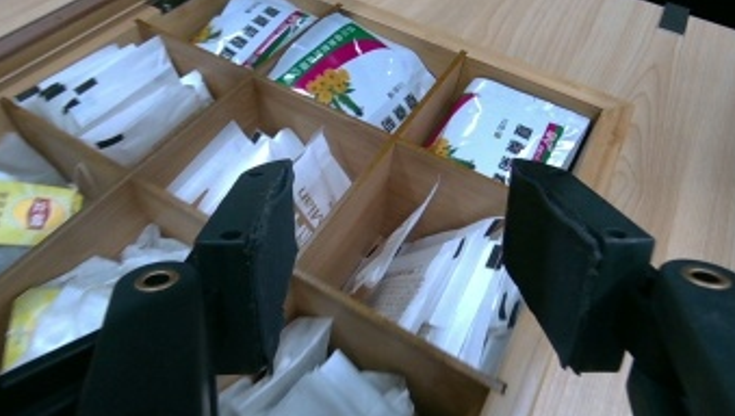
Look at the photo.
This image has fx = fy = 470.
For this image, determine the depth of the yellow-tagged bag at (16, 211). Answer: Roughly 16.6 cm from the viewpoint.
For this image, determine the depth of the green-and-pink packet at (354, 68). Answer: Roughly 22.1 cm from the viewpoint.
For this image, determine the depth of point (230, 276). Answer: Roughly 7.7 cm from the viewpoint.
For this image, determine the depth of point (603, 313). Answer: Roughly 7.7 cm from the viewpoint.
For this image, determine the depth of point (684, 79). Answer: Roughly 35.3 cm from the viewpoint.
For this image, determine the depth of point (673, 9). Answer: Roughly 41.1 cm from the viewpoint.
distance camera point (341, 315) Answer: Approximately 14.5 cm.
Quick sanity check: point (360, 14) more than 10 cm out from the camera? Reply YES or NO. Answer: YES
